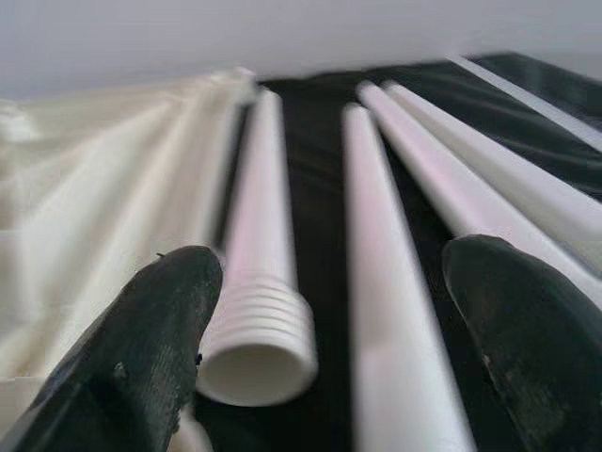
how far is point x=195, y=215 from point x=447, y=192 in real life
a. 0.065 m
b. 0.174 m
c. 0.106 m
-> b
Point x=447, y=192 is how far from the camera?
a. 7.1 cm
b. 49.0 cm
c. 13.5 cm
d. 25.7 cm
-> d
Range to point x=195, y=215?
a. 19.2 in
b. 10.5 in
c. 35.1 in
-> b
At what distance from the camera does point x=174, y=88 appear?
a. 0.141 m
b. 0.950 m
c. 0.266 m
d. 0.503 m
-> d
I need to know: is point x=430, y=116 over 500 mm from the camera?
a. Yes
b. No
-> b
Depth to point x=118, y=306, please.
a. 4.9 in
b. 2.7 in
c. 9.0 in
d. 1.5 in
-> b
